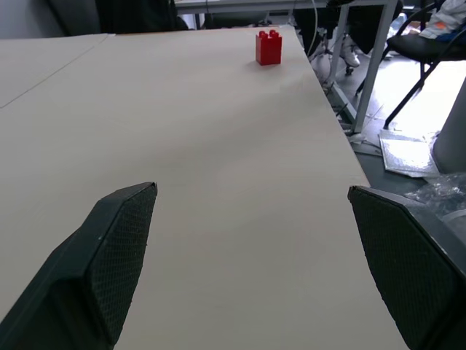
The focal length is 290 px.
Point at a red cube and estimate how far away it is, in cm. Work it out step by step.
Location: (267, 44)
Edges: (269, 33), (269, 64)
Span in pixels = 64 - 33 = 31 px
Physical span ≈ 4.5 cm
Depth = focal length · physical span / span in pixels = 290 · 4.5 / 31 = 42.1 cm
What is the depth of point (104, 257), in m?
0.063
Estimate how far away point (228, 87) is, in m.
0.386
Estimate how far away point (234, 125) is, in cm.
30.0
